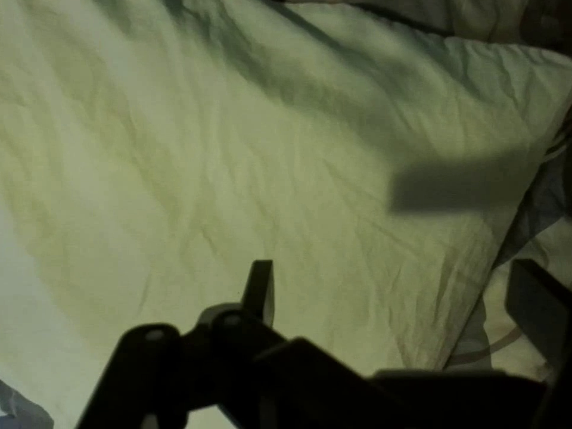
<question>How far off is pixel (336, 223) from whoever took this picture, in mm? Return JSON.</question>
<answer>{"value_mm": 265}</answer>
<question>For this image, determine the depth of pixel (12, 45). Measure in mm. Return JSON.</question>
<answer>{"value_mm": 289}</answer>
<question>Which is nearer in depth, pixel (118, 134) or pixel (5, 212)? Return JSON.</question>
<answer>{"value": "pixel (118, 134)"}</answer>
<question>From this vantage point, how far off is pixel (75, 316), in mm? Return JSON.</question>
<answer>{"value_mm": 348}</answer>
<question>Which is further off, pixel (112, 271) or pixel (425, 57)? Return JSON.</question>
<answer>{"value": "pixel (112, 271)"}</answer>
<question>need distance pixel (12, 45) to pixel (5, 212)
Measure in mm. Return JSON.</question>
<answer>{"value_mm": 118}</answer>
